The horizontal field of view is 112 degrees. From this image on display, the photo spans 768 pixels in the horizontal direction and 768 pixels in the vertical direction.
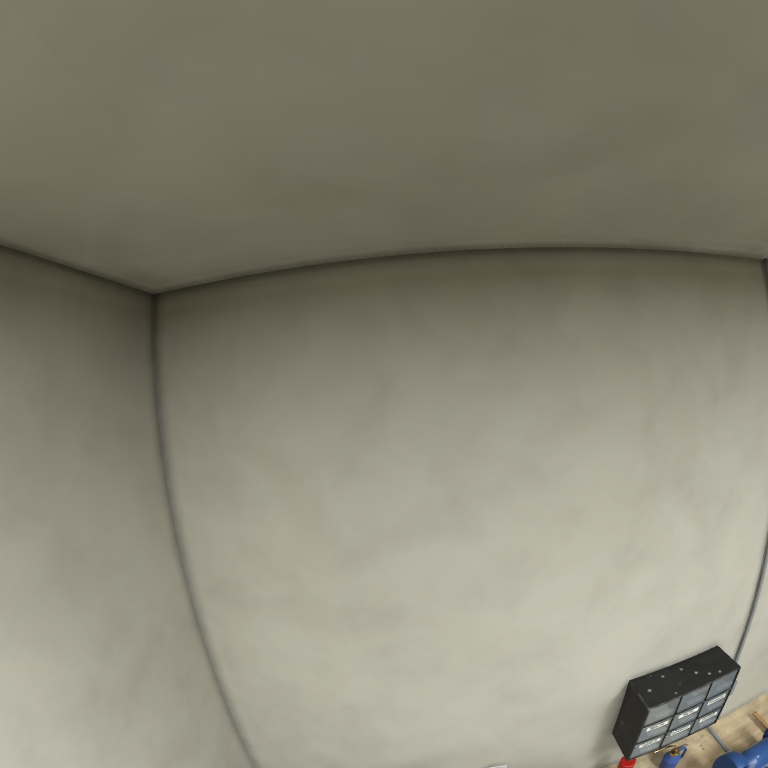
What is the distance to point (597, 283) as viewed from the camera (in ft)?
2.854

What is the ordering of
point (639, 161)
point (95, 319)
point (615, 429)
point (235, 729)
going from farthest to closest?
point (235, 729), point (615, 429), point (95, 319), point (639, 161)

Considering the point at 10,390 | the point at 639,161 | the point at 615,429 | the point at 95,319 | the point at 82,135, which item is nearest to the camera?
the point at 82,135

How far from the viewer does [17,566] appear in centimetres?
42.1

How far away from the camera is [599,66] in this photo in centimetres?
26.6

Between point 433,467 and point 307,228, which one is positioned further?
point 433,467

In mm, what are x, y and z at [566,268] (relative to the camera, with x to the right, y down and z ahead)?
(452, -286, 876)

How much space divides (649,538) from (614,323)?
599 mm

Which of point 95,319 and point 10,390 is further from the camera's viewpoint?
point 95,319

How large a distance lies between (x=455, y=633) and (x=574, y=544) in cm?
39.5

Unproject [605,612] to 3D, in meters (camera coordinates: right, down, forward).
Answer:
(0.631, 0.651, 0.868)

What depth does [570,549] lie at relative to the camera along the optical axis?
878mm

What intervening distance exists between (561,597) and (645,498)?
348 millimetres

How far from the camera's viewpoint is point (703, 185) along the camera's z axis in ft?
1.553

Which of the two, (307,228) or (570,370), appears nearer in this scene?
(307,228)

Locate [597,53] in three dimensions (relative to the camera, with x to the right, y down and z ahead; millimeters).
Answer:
(209, -323, 248)

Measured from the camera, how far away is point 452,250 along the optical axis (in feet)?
2.939

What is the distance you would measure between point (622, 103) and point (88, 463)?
3.604 ft

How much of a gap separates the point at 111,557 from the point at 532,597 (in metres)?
1.042

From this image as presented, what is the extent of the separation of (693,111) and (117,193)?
2.565 ft

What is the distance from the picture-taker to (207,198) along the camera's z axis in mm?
515

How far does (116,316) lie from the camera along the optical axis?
0.798 meters

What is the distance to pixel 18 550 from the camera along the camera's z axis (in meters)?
0.434
